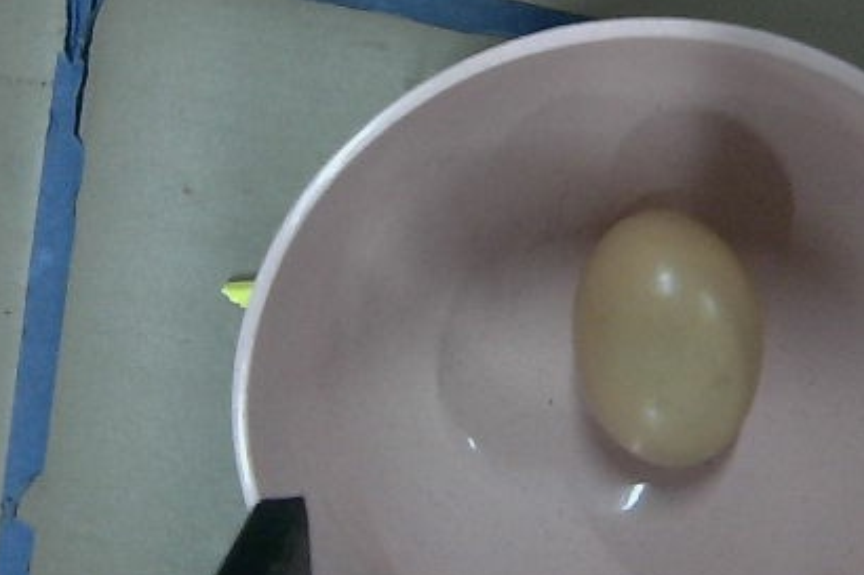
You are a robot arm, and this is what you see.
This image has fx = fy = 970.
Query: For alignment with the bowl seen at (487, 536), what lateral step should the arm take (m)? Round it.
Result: left 0.02 metres
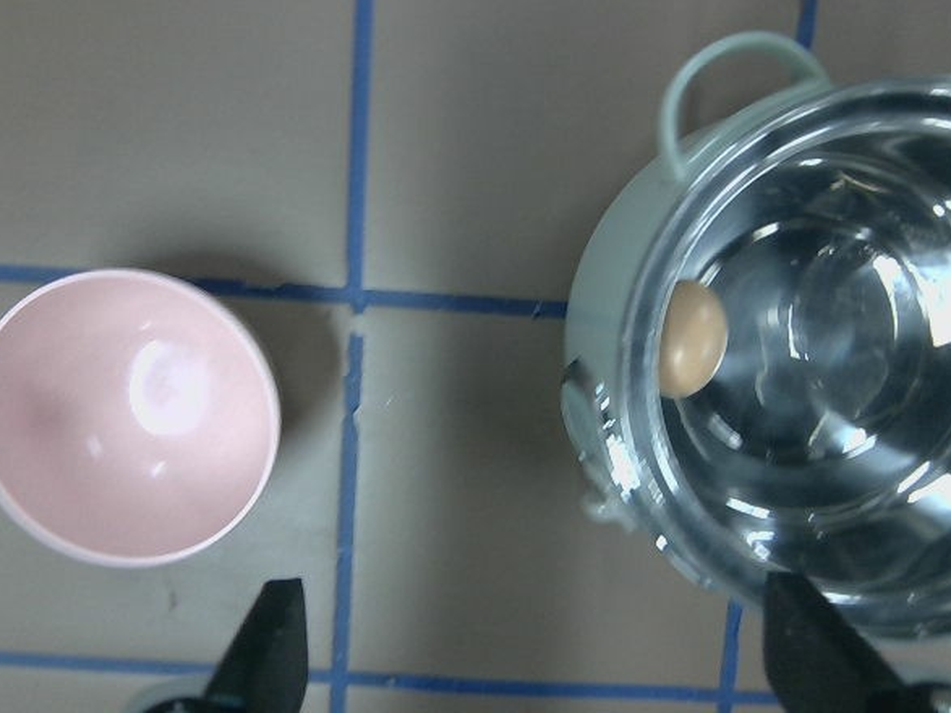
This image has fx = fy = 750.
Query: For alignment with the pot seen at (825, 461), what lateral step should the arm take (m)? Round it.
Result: right 0.19 metres
